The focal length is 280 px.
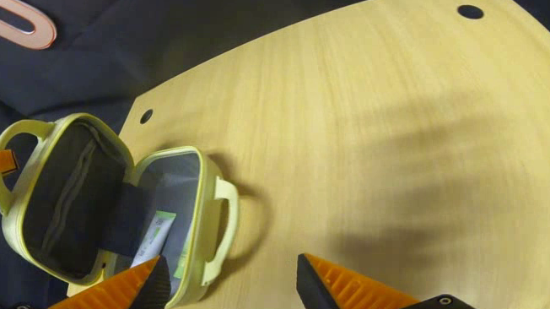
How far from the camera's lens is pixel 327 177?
1.200 feet

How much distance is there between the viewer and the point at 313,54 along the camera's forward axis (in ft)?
1.635

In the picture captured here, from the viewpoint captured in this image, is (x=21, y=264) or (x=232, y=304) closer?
(x=232, y=304)

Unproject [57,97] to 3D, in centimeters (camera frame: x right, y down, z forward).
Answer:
(-79.6, -24.2, 75.4)

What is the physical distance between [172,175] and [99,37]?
0.457m

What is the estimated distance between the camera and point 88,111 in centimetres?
83.3

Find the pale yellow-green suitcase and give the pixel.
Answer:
(190, 232)

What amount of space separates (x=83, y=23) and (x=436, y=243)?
82.6cm

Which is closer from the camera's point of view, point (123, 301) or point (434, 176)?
point (123, 301)

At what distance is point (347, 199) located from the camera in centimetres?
33.7

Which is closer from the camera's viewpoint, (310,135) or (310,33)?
(310,135)

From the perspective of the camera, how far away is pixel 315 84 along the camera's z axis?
0.460 meters

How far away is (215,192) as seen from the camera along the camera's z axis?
37.3 cm

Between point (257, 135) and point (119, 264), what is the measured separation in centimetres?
37.0

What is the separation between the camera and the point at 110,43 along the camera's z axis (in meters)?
0.556

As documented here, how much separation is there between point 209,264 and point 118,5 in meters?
0.614

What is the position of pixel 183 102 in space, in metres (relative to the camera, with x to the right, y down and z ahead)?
(-0.229, -0.150, 0.649)

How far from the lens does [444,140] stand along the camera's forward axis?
30.4 centimetres

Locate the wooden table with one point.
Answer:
(401, 131)
